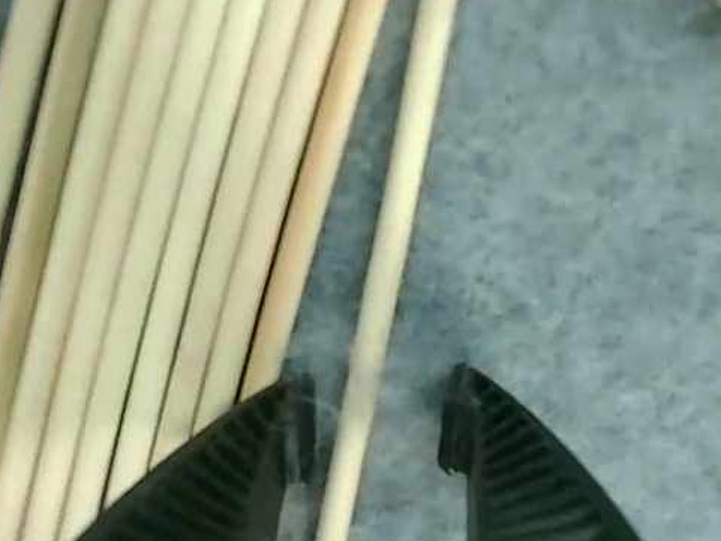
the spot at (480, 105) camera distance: 11.2 centimeters.
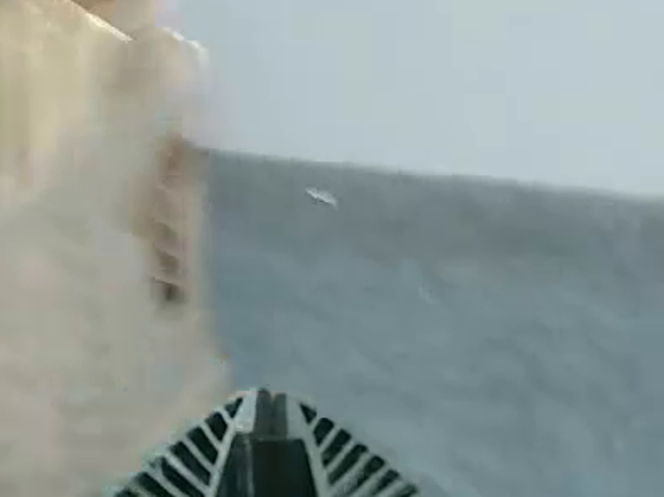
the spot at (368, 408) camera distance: 32.8 centimeters.
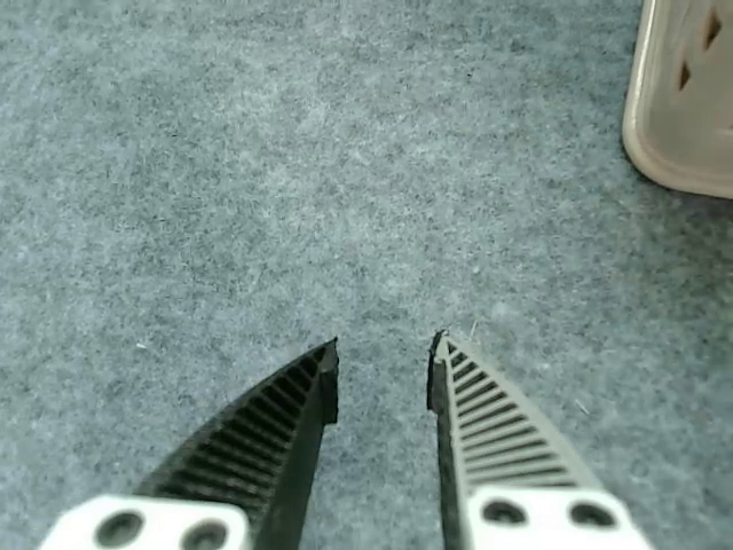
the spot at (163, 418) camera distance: 15.1 centimeters.
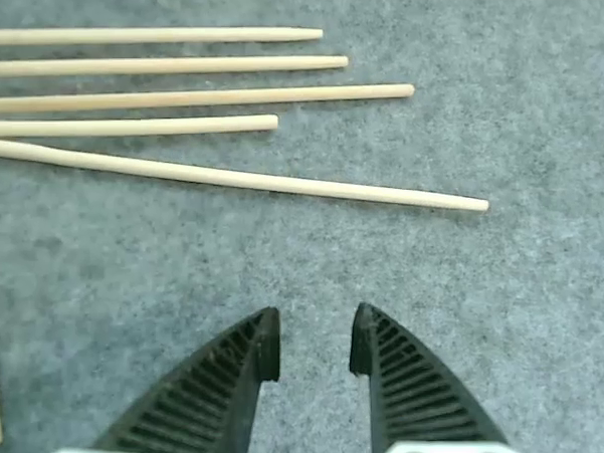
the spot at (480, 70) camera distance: 21.4 centimeters.
